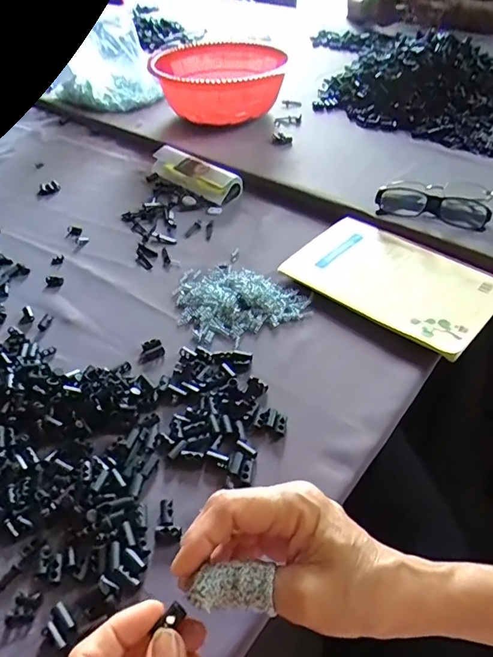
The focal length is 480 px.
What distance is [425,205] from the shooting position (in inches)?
22.86

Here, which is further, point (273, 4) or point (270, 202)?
point (273, 4)

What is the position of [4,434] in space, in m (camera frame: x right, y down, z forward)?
(-0.197, 0.086, 0.391)

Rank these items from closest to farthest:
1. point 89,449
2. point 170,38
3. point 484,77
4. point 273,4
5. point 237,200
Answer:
point 89,449, point 237,200, point 484,77, point 170,38, point 273,4

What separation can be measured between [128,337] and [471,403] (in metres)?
0.475

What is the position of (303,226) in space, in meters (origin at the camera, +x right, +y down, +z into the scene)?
(0.074, -0.133, 0.630)

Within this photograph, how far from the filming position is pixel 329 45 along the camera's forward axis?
118.9 centimetres

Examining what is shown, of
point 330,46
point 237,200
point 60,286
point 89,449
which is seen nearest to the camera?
point 89,449

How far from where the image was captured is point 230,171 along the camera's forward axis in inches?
26.96

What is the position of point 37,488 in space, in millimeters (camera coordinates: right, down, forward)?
(-157, 120, 361)

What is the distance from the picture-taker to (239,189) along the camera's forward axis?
0.674m

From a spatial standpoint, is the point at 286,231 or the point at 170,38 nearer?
the point at 286,231

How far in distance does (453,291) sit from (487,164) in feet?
0.891

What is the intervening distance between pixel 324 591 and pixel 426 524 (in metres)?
0.244

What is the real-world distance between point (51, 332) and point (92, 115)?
2.011 ft

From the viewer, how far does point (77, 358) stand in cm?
47.0

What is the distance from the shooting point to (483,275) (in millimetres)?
510

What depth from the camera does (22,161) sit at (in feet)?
2.664

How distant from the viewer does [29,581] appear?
31.6 cm

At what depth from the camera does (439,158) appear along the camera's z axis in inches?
27.89

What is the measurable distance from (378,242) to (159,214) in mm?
294

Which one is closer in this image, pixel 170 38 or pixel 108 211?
pixel 108 211

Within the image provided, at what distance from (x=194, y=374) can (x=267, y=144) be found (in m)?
0.485
